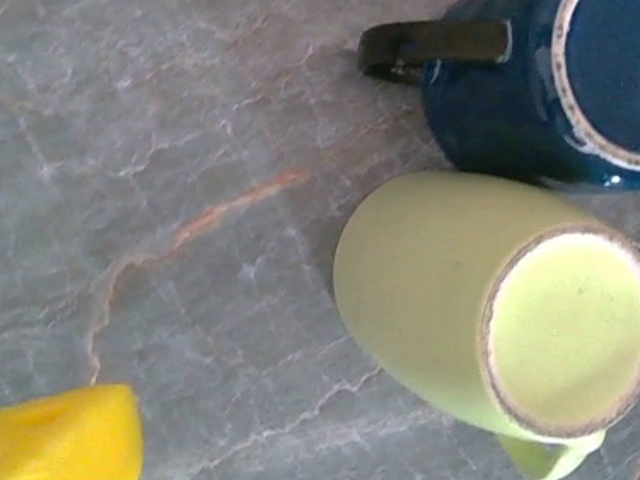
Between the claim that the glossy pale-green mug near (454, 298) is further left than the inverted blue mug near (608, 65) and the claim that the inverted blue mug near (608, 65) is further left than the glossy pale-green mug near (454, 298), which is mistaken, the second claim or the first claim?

The second claim.

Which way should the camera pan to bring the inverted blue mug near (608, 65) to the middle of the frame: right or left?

Right.

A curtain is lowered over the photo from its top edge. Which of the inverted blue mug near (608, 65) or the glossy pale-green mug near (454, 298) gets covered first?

The inverted blue mug.

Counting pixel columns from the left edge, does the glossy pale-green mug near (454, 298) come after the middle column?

Yes.

